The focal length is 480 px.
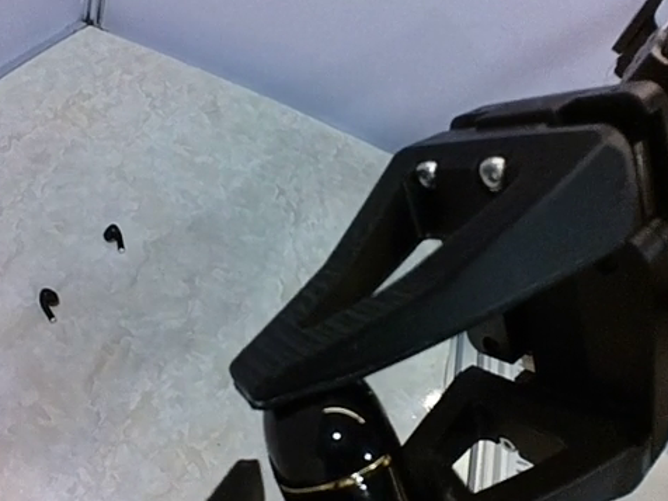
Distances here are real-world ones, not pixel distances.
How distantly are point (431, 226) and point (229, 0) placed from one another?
733 millimetres

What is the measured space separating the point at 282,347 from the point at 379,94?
730mm

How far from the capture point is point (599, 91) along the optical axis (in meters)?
0.093

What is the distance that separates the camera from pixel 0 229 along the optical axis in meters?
0.413

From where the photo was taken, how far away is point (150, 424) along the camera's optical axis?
1.196 feet

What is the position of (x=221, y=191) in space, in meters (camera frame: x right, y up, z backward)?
(-0.137, 0.071, -0.564)

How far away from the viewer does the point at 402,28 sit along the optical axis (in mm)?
670

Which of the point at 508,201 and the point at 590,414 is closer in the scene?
the point at 508,201

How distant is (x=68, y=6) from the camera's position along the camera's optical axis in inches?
26.47

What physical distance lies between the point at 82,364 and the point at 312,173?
0.393 m

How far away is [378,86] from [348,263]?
70.3 centimetres

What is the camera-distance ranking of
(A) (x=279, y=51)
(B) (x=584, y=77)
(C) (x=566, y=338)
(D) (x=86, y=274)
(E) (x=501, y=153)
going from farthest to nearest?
(A) (x=279, y=51) > (B) (x=584, y=77) > (D) (x=86, y=274) > (C) (x=566, y=338) > (E) (x=501, y=153)

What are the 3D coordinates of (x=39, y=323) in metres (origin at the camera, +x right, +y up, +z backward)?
(-0.267, -0.068, -0.376)

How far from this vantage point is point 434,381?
49.8cm

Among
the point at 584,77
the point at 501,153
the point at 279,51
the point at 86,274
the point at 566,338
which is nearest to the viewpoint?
the point at 501,153

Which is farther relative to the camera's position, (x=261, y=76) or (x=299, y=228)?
(x=261, y=76)

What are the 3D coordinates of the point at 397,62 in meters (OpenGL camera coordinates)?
(0.101, 0.297, -0.711)

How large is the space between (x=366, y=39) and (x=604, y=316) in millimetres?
689

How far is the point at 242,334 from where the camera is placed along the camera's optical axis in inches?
17.88

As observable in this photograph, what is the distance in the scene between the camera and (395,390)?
18.63 inches

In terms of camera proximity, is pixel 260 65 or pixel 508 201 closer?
pixel 508 201

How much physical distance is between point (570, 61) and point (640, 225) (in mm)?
681

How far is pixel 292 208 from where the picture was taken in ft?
1.934
